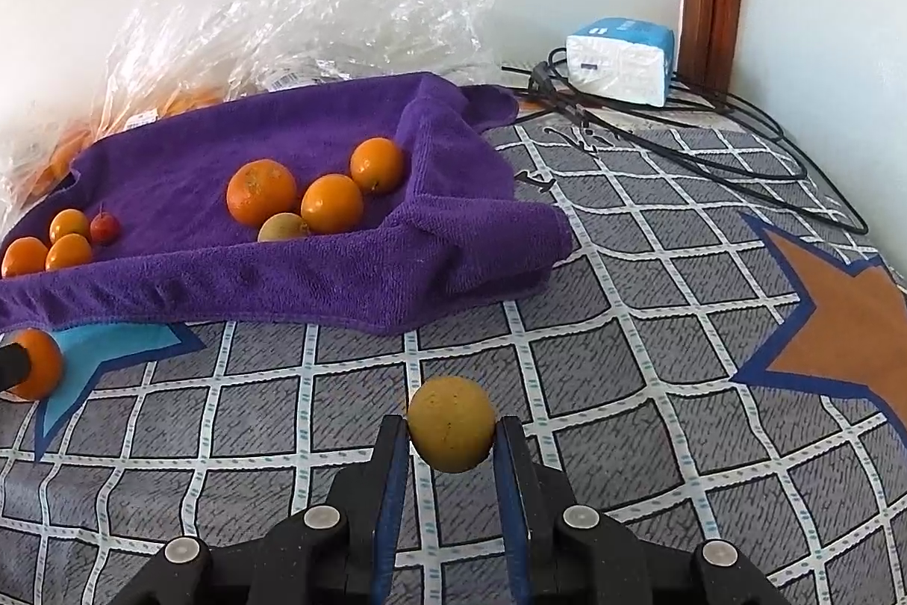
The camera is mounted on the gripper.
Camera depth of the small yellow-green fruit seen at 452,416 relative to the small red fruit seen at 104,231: closer.
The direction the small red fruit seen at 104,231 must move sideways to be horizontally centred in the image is right.
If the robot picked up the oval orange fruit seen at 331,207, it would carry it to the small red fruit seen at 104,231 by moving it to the left in the frame.
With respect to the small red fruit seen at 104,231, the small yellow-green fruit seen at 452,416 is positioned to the right in the frame.
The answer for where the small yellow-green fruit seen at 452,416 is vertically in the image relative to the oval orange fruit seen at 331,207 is down.
